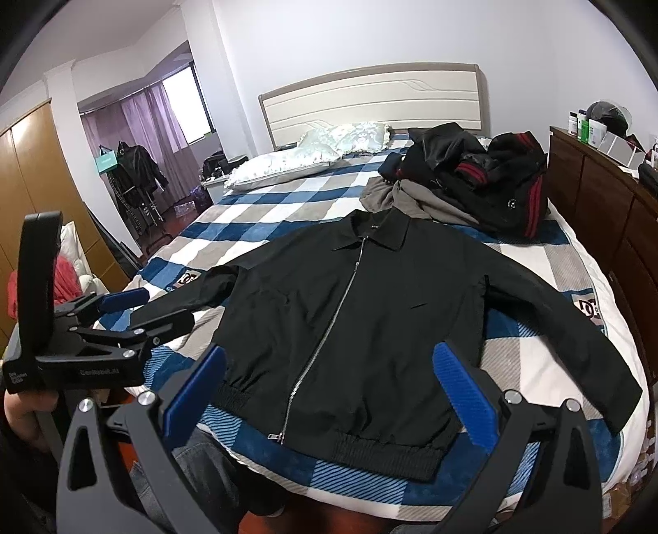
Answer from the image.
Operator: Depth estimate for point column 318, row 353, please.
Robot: Point column 318, row 353 sits about 16.6 in away.
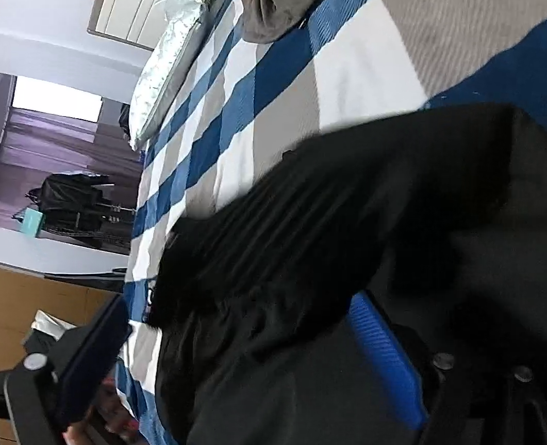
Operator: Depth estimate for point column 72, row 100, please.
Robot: Point column 72, row 100 sits about 145.7 in away.
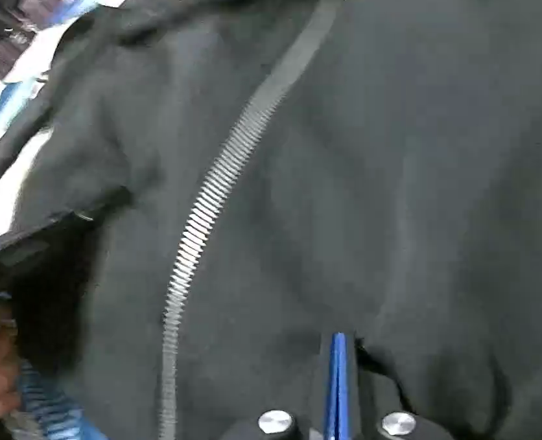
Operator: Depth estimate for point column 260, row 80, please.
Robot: Point column 260, row 80 sits about 7.6 in away.
